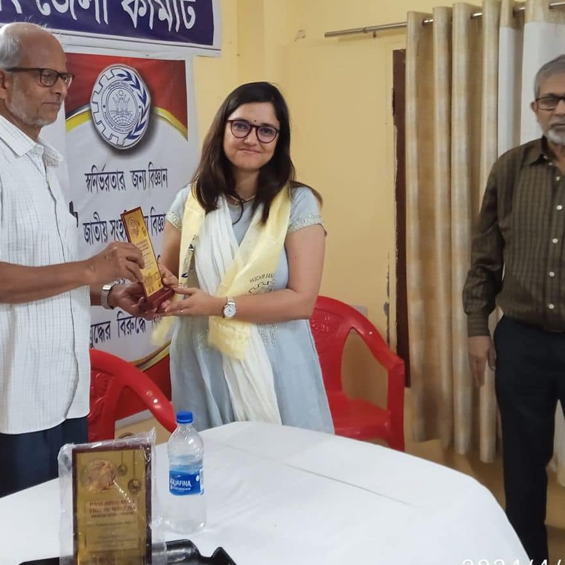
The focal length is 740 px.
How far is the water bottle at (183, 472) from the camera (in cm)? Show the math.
Edge pixels: (186, 411), (186, 535)
Actual span ≈ 22.6 cm
Apparent span = 535 - 411 = 124 px
Depth = focal length × actual span / apparent span = 740 × 22.6 / 124 = 134.9 cm
